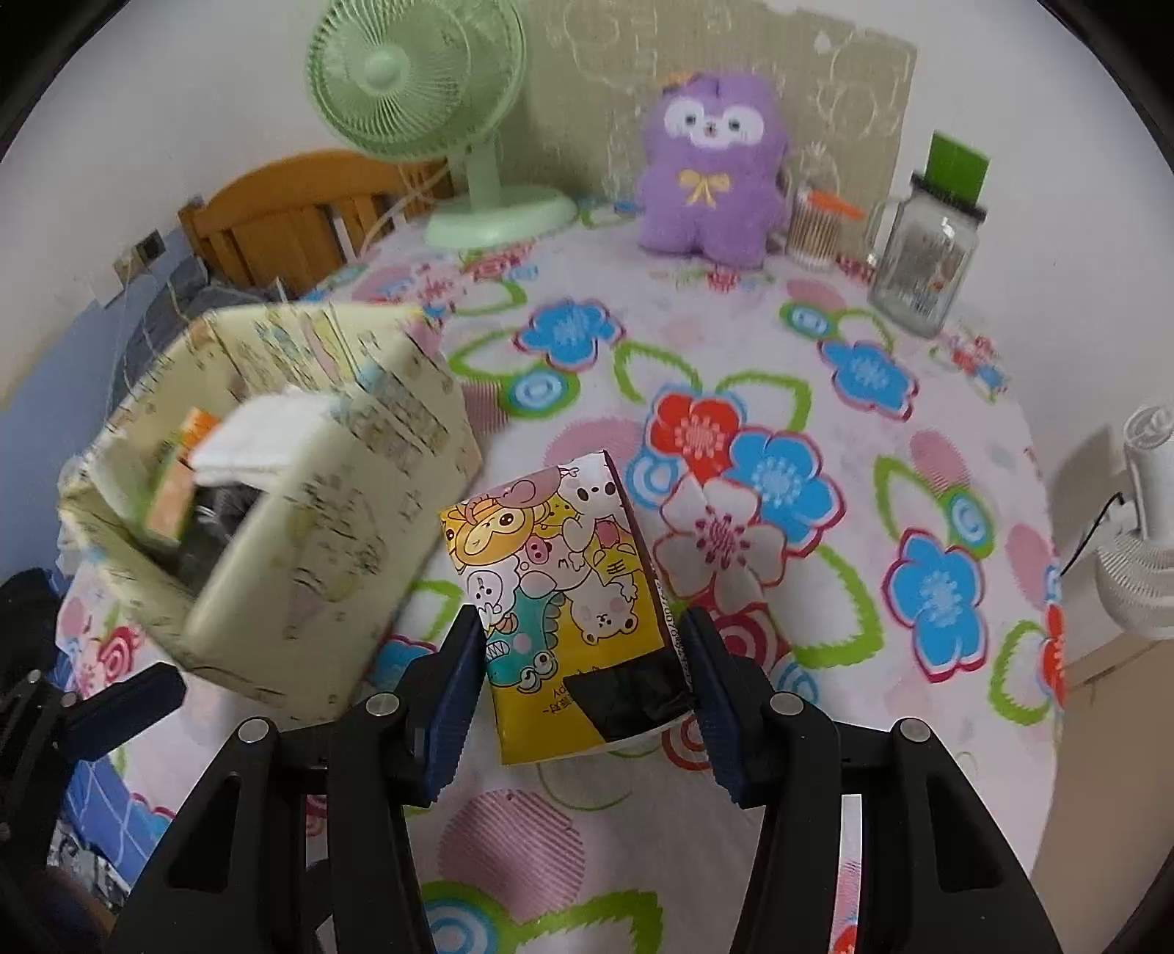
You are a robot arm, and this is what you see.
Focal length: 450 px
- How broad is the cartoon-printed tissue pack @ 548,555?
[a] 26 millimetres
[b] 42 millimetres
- b
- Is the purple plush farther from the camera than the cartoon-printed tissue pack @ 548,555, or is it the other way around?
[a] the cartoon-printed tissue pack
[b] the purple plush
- b
